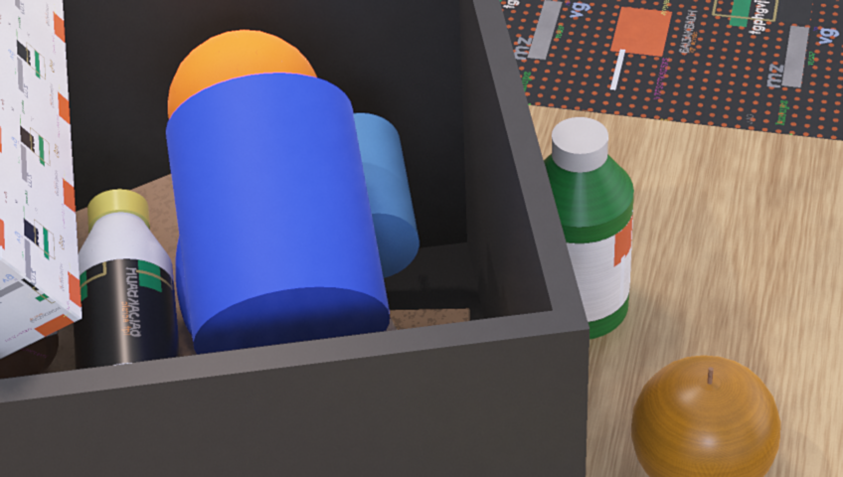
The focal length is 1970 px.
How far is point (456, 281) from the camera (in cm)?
115.0
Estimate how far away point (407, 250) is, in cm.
95.6
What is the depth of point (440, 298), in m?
1.140
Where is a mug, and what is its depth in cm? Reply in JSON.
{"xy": [272, 216], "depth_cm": 85.5}
